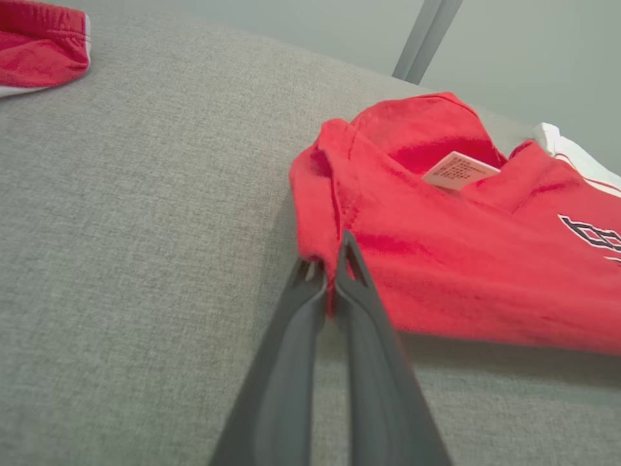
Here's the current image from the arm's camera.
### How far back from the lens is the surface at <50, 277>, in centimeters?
12.3

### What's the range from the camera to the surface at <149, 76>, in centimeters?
21.5

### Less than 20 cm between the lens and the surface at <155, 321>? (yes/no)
Yes.

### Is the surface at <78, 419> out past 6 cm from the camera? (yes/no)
Yes.

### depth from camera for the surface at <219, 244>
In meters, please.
0.150

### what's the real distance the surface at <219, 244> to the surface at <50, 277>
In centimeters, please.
6.6

